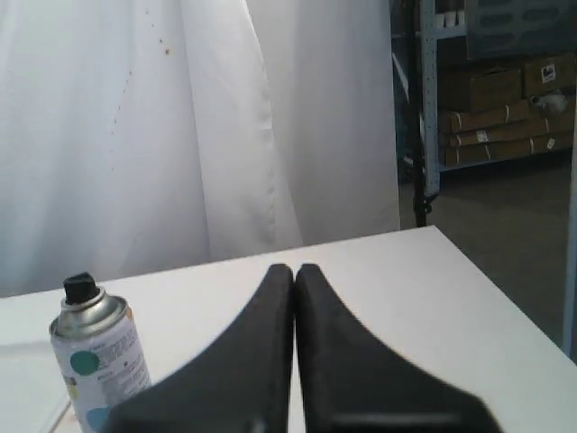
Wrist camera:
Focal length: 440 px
**how far do the fingers have to go forward to get to the spray can near <95, 363>
[A] 94 mm
[B] 172 mm**
B

**Which direction and how far sideways to align the fingertips with the spray can near <95, 363>?
[A] left 144 mm
[B] right 144 mm**
A

**How much should the hand move up or down, in its own frame, to line up with the spray can near <95, 363>?
[A] up 159 mm
[B] down 159 mm**
B

